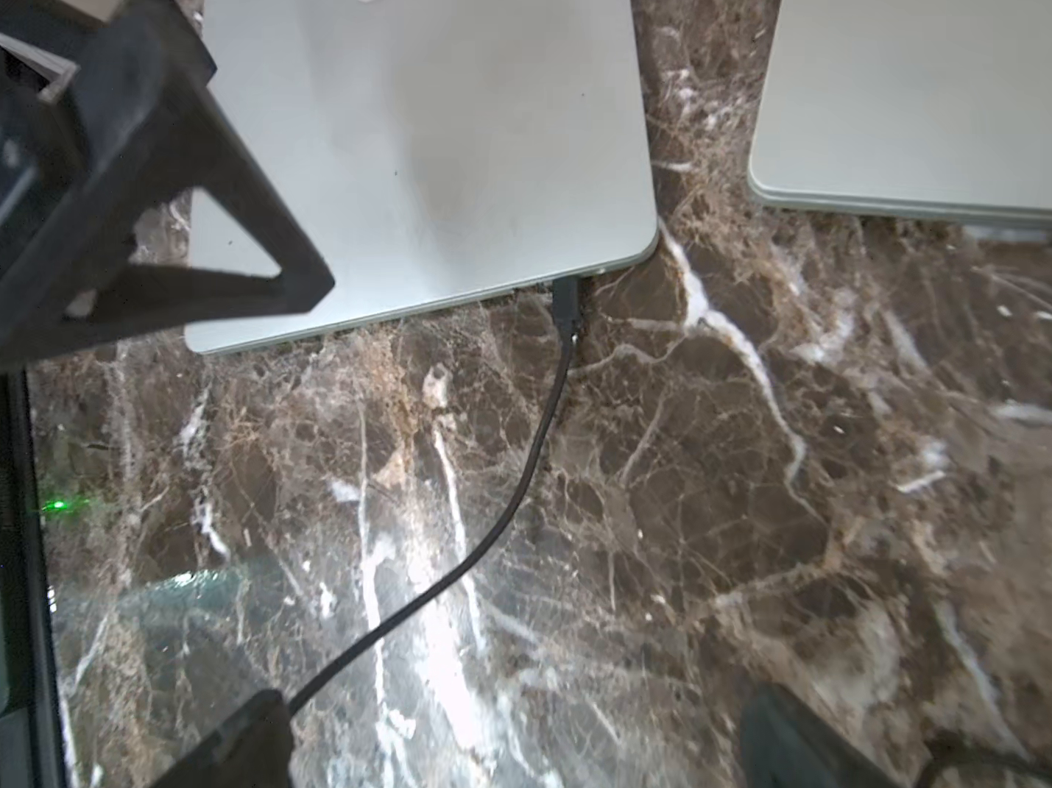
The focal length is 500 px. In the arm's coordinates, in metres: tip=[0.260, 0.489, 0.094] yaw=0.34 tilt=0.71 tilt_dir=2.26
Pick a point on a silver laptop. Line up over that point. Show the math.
Silver laptop: at (1039, 110)
Spot straight below the gripper: (586, 636)
Error right in the picture ≈ 0.134 m
Error up in the picture ≈ 0.142 m
Picture right, in the arm's axes = (cos(yaw), sin(yaw)) = (cos(0.34), sin(0.34)) = (0.943, 0.333)
Picture up, in the arm's axes = (-sin(yaw), cos(yaw)) = (-0.333, 0.943)
Move = error right * picture right + error up * picture up = 0.134 * (0.943, 0.333) + 0.142 * (-0.333, 0.943) = (0.079, 0.179) m
Target = tip + move = (0.260, 0.489) + (0.079, 0.179) = (0.339, 0.668) m
Length of the move = sqrt(0.079^2 + 0.179^2) = 0.196 m
Lined up before moving (within 0.02 m)? 0.196 >= 0.02, so no
